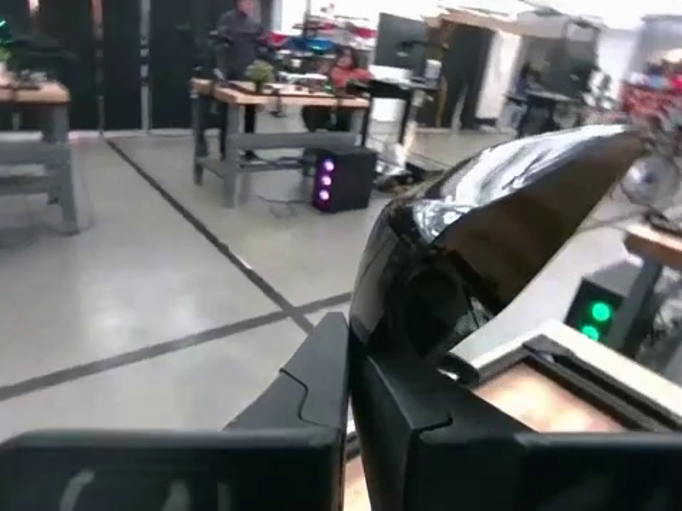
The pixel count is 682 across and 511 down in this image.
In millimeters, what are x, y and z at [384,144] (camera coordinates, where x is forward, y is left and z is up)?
(4454, -405, 1069)

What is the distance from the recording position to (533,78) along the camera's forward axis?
17.938 ft

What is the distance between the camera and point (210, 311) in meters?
2.213

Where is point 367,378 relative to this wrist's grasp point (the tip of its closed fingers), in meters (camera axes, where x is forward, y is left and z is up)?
(-0.025, -0.002, -0.003)

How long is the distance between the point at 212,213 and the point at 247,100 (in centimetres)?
83.6

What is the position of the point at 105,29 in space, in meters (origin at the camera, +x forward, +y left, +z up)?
(4.219, 2.239, 2.158)

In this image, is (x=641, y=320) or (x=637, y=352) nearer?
(x=641, y=320)

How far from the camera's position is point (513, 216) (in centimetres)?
7.9

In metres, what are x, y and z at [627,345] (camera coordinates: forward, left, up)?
(1.659, -0.996, -0.315)

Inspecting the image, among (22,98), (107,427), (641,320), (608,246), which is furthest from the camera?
(608,246)

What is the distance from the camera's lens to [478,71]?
550.6 cm

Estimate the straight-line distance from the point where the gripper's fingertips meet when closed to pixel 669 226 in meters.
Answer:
1.831

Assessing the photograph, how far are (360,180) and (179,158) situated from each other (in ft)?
6.187

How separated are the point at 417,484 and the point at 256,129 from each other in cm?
367.9

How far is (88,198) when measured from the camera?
320.9cm

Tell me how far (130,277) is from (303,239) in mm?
1195

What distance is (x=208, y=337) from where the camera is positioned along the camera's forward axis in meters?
2.024

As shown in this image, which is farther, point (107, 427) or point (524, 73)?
point (524, 73)

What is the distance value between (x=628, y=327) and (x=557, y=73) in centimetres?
466.9

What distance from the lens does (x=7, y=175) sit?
2.618 meters

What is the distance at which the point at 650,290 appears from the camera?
1513 millimetres

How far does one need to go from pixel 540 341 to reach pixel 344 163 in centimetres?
292.2

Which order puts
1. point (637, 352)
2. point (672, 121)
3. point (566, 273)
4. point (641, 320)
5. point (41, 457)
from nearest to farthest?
1. point (41, 457)
2. point (641, 320)
3. point (637, 352)
4. point (566, 273)
5. point (672, 121)

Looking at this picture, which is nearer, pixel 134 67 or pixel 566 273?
pixel 566 273

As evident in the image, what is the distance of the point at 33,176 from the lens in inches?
105.19

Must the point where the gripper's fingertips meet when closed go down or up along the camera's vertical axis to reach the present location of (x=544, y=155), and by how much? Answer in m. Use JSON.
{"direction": "up", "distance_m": 0.037}

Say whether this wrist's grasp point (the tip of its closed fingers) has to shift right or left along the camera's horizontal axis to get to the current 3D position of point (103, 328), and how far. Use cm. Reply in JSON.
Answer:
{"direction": "left", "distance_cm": 105.4}
